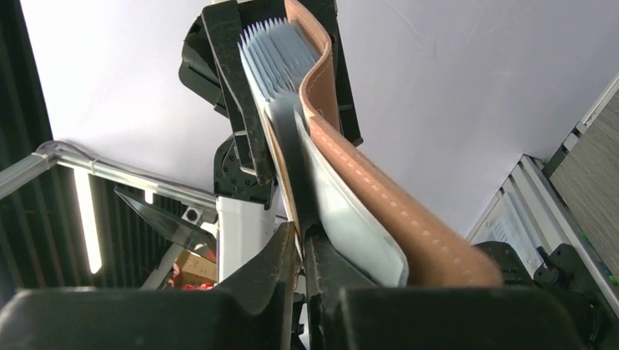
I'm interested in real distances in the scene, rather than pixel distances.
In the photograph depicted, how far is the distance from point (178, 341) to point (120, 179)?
861mm

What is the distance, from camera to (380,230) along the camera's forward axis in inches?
3.34

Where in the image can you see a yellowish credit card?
(277,159)

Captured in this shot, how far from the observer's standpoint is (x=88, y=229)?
9.433 feet

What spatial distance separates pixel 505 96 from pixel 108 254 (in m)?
3.713

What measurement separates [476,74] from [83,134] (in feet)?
2.553

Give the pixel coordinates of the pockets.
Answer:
(274, 52)

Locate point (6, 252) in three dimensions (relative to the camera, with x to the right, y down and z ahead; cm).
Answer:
(-195.1, 50.2, 226.0)

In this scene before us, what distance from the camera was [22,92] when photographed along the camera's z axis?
1991 mm

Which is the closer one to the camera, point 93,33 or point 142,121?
point 93,33

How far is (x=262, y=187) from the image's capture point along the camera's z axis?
338mm

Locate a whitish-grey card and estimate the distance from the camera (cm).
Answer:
[345,220], 9.4 cm

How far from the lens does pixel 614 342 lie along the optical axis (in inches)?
13.53

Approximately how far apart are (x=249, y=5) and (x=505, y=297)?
0.226 metres

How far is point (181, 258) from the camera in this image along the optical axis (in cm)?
418.7

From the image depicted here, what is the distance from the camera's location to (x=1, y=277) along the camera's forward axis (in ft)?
7.488

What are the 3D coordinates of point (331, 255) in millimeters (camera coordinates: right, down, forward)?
(6, 23, 103)

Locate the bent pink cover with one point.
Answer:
(390, 224)

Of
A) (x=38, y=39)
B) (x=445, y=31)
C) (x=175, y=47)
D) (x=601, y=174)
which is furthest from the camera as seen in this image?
(x=38, y=39)

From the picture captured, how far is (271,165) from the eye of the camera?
166 millimetres

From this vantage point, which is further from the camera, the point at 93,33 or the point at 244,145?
the point at 93,33
